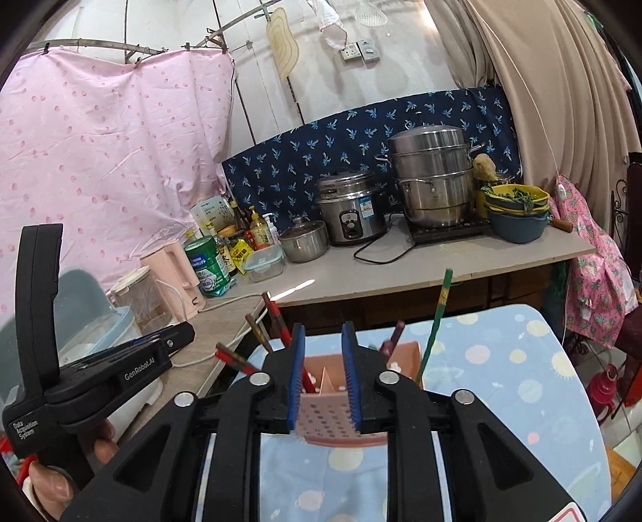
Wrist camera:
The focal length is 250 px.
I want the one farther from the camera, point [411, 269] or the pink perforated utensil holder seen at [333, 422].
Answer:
Point [411, 269] is further.
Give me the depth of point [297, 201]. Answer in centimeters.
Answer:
Approximately 121.0 cm.
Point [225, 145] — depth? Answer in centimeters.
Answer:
Close to 115.0 cm.
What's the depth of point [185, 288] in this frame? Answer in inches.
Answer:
Approximately 26.9 in.
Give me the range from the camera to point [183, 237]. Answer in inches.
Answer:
That's 36.4 in.
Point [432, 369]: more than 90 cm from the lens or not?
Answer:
No.
